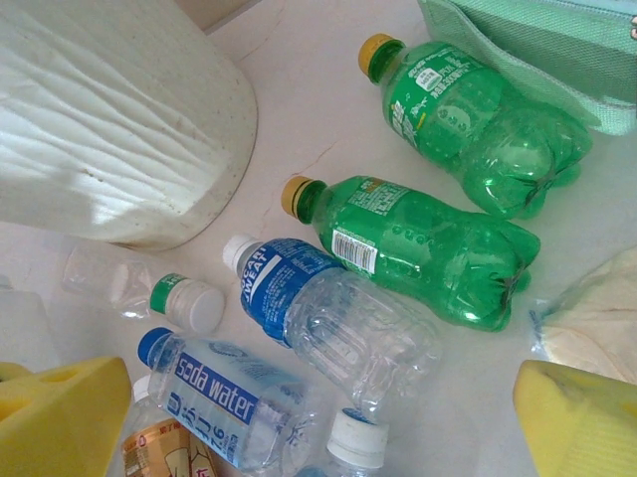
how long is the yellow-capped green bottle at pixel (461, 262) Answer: 15.7 cm
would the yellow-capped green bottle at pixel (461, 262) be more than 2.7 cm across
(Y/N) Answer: Y
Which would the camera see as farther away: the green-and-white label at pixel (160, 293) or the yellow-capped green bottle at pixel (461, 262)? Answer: the green-and-white label
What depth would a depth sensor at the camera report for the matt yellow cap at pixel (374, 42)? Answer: 26.6 cm
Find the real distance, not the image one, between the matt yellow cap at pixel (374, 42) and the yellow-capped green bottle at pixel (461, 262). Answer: 16.8 cm
